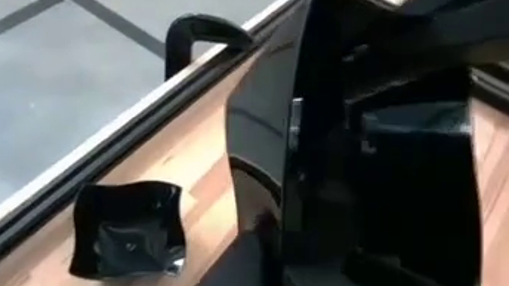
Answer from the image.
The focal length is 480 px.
(1) Let me know the depth of the square black dish near column 126, row 215.
Solution: Around 41 centimetres
(2) How wide does the hand have to open to take the square black dish near column 126, row 215?
Solution: Around 9 centimetres
